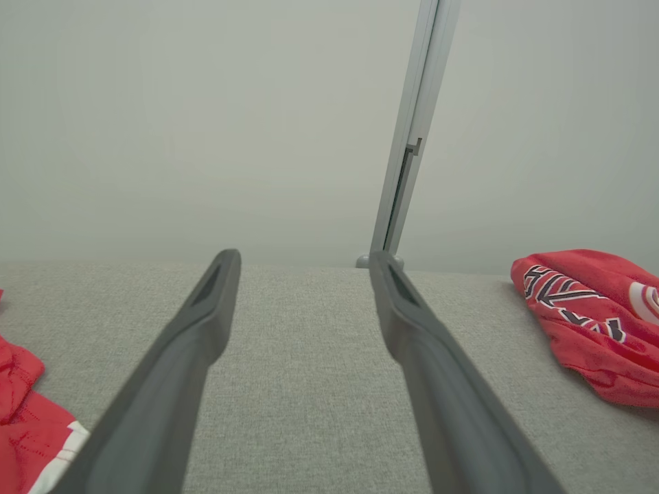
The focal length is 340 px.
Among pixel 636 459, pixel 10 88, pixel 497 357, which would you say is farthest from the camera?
pixel 10 88

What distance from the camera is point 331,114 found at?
62.0 centimetres

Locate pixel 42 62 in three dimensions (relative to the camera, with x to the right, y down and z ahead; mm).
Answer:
(-475, -305, 515)

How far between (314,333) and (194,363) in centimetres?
24.7

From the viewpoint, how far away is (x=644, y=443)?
0.25 m

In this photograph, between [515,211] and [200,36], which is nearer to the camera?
[200,36]

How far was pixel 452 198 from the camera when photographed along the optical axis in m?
0.73

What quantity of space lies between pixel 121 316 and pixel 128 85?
450mm

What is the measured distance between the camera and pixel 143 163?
2.001ft

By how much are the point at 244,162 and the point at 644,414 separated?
2.049 feet

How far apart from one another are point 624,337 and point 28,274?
1.941 ft

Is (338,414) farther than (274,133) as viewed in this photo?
No

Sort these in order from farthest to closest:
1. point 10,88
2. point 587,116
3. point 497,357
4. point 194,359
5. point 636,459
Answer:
point 587,116 → point 10,88 → point 497,357 → point 636,459 → point 194,359

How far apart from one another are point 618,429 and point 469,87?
22.67 inches

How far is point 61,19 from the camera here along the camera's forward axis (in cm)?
49.3

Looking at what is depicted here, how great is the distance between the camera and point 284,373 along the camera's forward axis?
10.41 inches

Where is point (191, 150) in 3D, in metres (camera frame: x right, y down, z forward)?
(-0.256, -0.178, 0.612)

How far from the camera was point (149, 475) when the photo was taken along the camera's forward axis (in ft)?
0.17

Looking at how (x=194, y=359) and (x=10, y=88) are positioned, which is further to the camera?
(x=10, y=88)

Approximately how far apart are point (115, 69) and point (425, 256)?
0.71m

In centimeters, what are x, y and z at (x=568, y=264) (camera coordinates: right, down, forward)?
(26.4, 1.9, 38.2)

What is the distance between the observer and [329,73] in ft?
1.93

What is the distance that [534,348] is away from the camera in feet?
1.09
